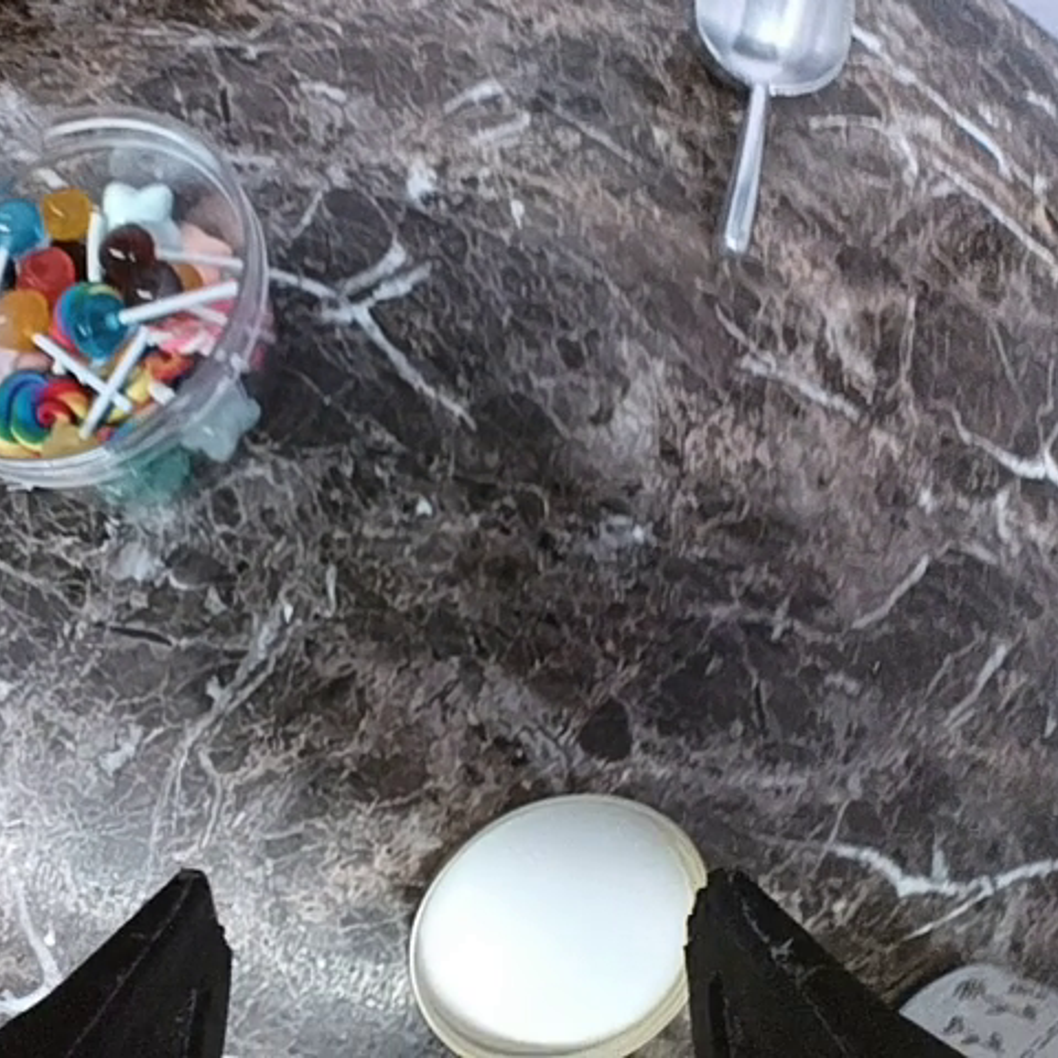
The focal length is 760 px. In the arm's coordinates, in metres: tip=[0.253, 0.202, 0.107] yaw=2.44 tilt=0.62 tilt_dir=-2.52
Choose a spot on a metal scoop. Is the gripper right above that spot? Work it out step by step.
Metal scoop: pixel (781, 45)
Going straight down, the gripper lands at: (394, 787)
Error right in the image ≈ 0.129 m
Error up in the image ≈ 0.240 m
Image right, in the arm's axes = (cos(yaw), sin(yaw)) = (cos(2.44), sin(2.44)) = (-0.764, 0.645)
Image up, in the arm's axes = (-sin(yaw), cos(yaw)) = (-0.645, -0.764)
Move = error right * image right + error up * image up = 0.129 * (-0.764, 0.645) + 0.240 * (-0.645, -0.764) = (-0.253, -0.100) m
Goal = tip + move = (0.253, 0.202) + (-0.253, -0.100) = (0.000, 0.102) m
Length of the move = sqrt((-0.253)^2 + (-0.100)^2) = 0.272 m
Lined up (within 0.02 m)? 0.272 >= 0.02, so no
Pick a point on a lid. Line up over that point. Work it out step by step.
Lid: pixel (552, 924)
Going straight down, the gripper lands at: (394, 787)
Error right in the image ≈ 0.043 m
Error up in the image ≈ -0.041 m
Image right, in the arm's axes = (cos(yaw), sin(yaw)) = (cos(2.44), sin(2.44)) = (-0.764, 0.645)
Image up, in the arm's axes = (-sin(yaw), cos(yaw)) = (-0.645, -0.764)
Move = error right * image right + error up * image up = 0.043 * (-0.764, 0.645) + (-0.041) * (-0.645, -0.764) = (-0.006, 0.059) m
Goal = tip + move = (0.253, 0.202) + (-0.006, 0.059) = (0.247, 0.261) m
Length of the move = sqrt((-0.006)^2 + 0.059^2) = 0.059 m
Lined up already (within 0.02 m)? 0.059 >= 0.02, so no
